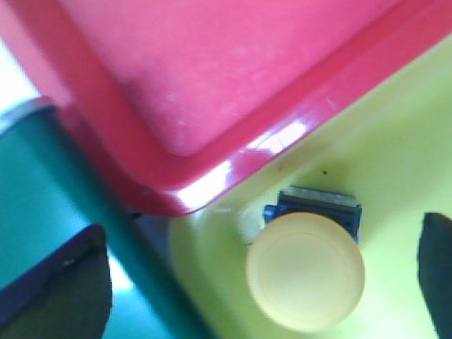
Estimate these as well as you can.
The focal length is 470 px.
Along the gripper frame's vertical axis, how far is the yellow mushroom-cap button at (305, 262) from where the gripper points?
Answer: 2.4 cm down
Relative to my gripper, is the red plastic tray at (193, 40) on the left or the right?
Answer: left
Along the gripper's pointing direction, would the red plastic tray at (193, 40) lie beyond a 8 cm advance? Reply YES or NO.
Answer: YES
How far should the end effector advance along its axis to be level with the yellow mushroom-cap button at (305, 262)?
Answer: 3.0 cm
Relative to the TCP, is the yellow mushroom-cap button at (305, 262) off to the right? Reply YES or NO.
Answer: YES
